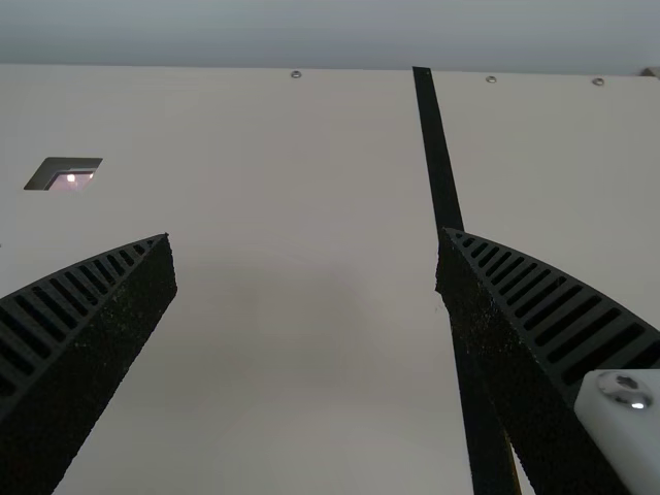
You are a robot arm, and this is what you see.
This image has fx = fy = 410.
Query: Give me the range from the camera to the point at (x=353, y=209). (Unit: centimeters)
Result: 36.8
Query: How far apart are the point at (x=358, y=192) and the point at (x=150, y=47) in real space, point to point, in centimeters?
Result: 39.8
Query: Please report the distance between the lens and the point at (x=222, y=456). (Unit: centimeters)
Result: 24.2
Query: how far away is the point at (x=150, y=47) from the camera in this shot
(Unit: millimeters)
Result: 557
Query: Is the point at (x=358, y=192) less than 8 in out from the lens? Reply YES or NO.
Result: NO
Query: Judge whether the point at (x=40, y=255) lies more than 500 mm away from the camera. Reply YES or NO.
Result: NO
